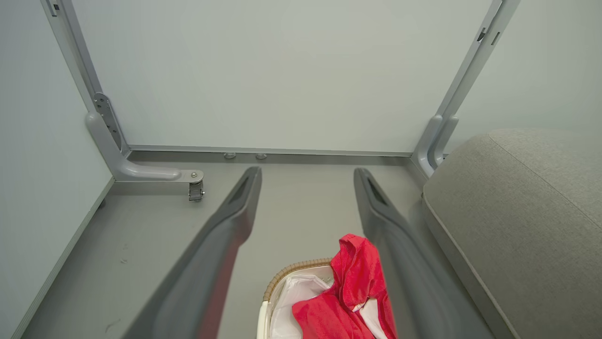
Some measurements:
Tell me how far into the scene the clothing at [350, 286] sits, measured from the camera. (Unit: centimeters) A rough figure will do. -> Approximately 38 centimeters.
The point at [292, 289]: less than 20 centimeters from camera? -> no
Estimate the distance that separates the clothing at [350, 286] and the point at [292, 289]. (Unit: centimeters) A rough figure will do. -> Looks like 10 centimeters.
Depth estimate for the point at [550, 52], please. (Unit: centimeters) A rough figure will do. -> It's 66 centimeters away.
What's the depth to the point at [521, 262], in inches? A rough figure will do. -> That's 15 inches.
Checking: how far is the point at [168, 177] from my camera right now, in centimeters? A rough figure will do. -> Maybe 59 centimeters.
